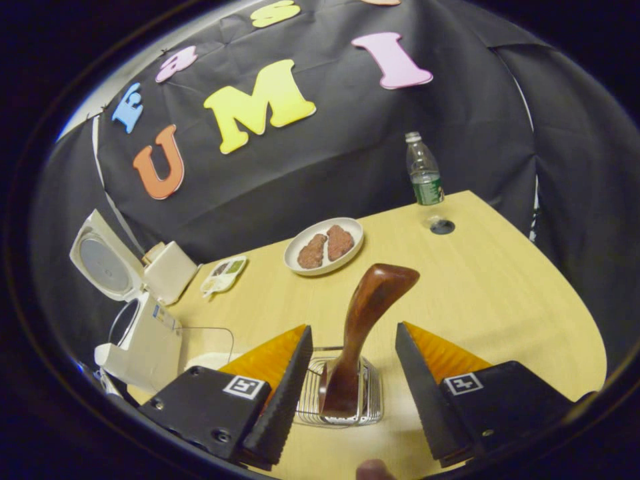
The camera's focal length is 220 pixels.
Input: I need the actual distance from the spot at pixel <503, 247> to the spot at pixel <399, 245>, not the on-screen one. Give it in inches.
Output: 8.0 inches
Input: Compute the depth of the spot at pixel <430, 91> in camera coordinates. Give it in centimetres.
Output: 42.3 centimetres
